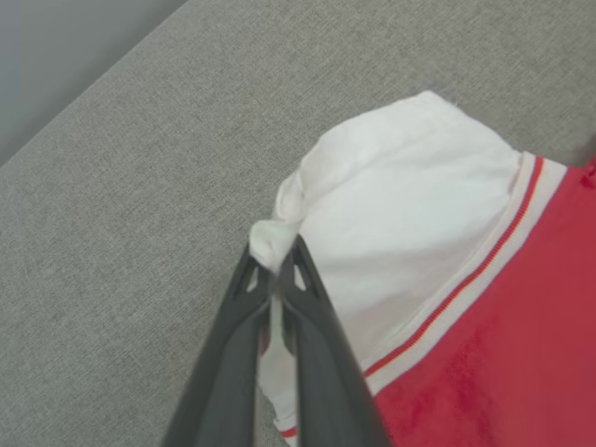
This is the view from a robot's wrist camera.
Relative to the camera, the surface at (584, 411) sits at a depth of 160 mm.
The surface at (489, 154) appears at a camera distance of 163 mm.
The range from the camera to the surface at (80, 435) is 177 mm.
The surface at (525, 107) has a depth from the camera of 190 mm.
